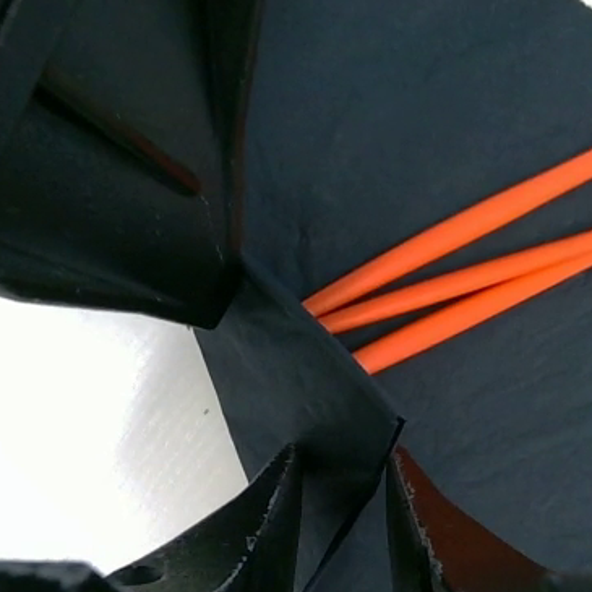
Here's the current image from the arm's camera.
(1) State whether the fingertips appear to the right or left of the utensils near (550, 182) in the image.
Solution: left
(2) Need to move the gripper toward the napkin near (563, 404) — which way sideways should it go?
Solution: right
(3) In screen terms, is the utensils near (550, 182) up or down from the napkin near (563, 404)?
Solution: up
